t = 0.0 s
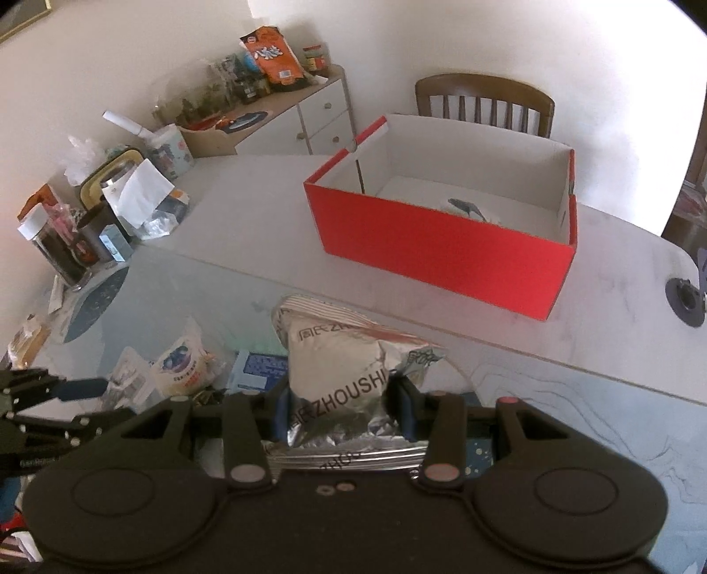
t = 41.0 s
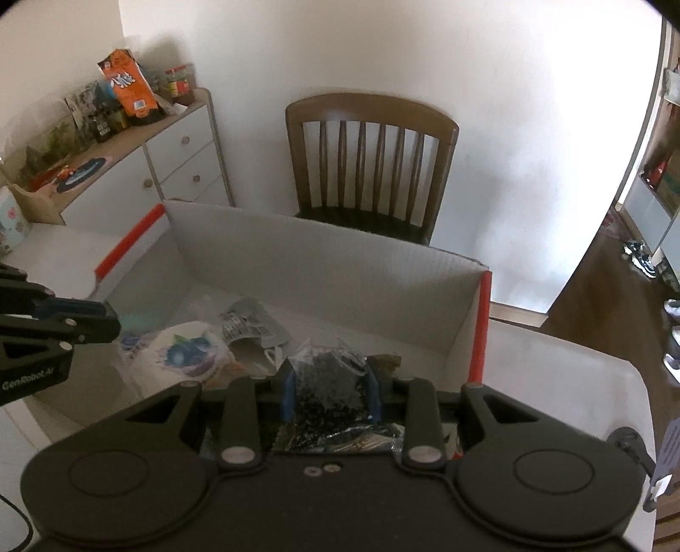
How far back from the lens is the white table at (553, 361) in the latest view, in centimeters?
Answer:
25.7
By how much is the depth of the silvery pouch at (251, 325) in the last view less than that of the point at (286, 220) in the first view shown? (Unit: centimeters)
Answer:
21.7
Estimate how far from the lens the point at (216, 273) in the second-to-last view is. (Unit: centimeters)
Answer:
44.4
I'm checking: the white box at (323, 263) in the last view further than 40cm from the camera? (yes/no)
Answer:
No.
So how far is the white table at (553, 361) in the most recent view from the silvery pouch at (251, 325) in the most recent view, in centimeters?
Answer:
29.6
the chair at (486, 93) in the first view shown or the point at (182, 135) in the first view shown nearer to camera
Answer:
point at (182, 135) in the first view shown
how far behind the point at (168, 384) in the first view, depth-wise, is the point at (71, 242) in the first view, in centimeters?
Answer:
17.9
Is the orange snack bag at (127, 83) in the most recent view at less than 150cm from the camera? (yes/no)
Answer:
Yes.
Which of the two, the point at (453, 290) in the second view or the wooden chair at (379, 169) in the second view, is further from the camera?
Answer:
wooden chair at (379, 169) in the second view
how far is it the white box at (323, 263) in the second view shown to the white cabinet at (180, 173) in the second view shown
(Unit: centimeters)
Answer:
78.2
